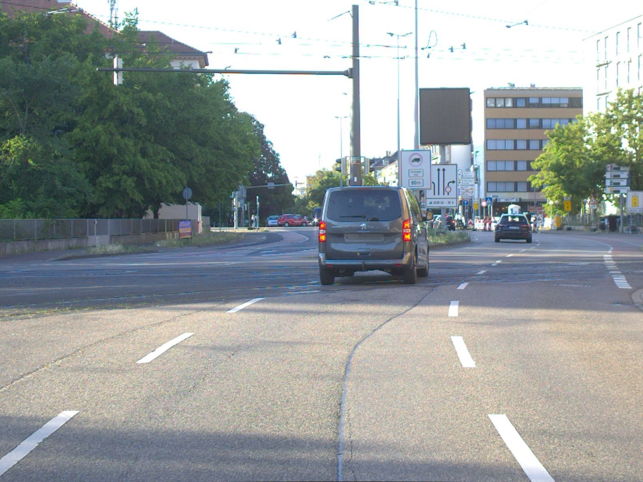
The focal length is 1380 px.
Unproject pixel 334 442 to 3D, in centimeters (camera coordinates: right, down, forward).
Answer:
(9, 127, 875)

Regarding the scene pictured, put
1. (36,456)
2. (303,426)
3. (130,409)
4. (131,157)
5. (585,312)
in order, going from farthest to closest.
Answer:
(131,157), (585,312), (130,409), (303,426), (36,456)

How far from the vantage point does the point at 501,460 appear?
26.6 ft

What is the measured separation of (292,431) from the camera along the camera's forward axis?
9.12m

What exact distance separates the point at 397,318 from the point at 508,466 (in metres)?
9.96

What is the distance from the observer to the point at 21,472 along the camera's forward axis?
7.72 meters

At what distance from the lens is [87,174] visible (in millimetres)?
60194

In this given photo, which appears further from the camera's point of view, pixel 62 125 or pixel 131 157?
pixel 131 157

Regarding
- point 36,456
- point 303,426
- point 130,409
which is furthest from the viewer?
point 130,409

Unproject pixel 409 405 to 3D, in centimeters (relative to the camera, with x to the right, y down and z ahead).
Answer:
(66, 122, 1025)

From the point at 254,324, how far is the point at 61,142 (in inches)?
1808

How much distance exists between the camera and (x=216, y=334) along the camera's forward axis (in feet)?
51.1

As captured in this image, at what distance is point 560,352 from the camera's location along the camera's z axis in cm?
1403

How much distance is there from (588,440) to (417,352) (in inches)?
201

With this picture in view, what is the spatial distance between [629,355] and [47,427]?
669 centimetres

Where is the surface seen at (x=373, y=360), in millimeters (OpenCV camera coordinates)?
(501, 1137, 13245)

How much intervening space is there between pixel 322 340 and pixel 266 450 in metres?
6.60

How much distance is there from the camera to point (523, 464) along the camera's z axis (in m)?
7.97

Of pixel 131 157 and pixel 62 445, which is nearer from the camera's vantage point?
pixel 62 445

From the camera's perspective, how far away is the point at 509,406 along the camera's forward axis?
399 inches

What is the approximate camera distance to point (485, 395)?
10.7m

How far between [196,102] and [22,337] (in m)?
60.2

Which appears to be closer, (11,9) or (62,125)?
(62,125)
